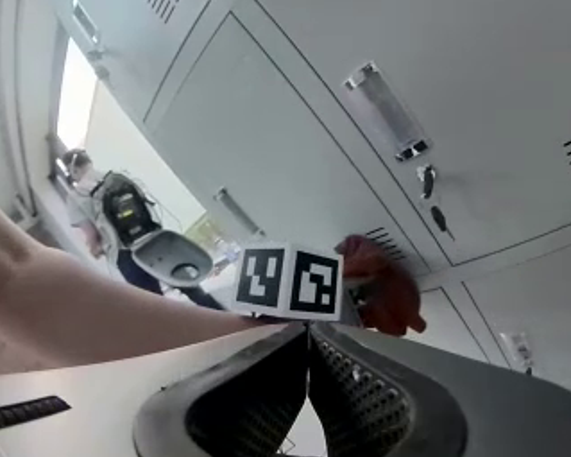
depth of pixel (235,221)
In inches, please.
The camera is 17.8 in from pixel (235,221).
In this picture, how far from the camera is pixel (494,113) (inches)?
The camera is 7.5 in from pixel (494,113).
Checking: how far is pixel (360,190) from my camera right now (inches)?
Somewhere near 12.2 in.
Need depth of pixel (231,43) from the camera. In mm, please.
Estimated at 259 mm.
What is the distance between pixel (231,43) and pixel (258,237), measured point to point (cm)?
Roughly 29.0 cm.
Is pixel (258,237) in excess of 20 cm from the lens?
Yep
